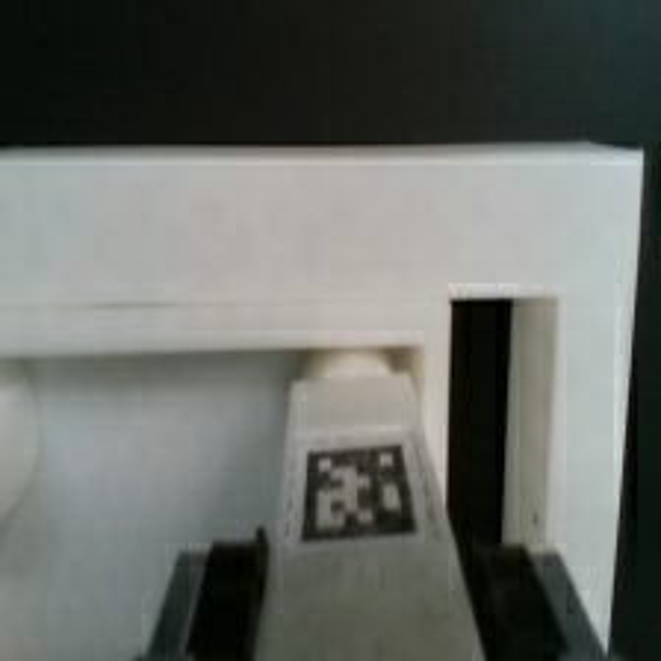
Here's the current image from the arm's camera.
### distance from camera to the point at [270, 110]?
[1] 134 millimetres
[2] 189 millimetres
[1] 134 millimetres

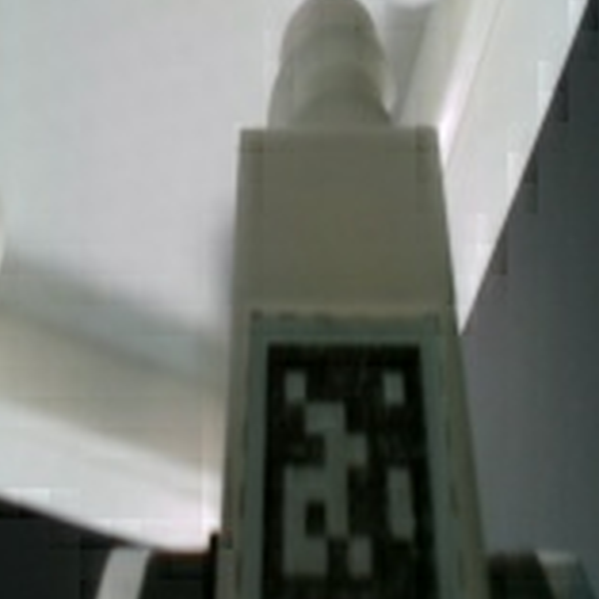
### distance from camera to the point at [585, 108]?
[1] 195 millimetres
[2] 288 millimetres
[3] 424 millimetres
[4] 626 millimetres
[1] 195 millimetres

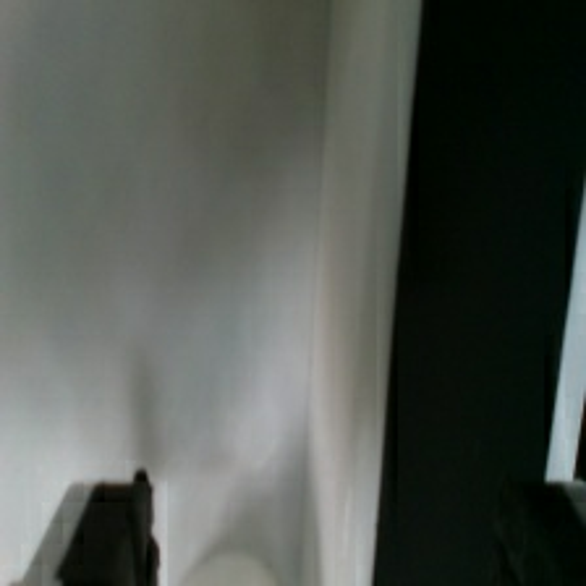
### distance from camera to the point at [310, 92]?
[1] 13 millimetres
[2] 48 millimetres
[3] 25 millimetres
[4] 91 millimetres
[4] 91 millimetres

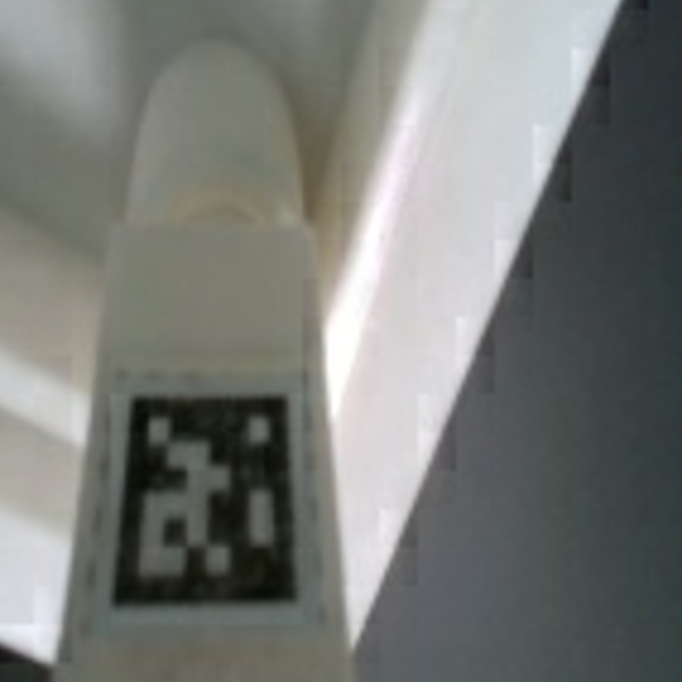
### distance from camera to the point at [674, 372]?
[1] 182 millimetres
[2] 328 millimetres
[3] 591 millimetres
[1] 182 millimetres

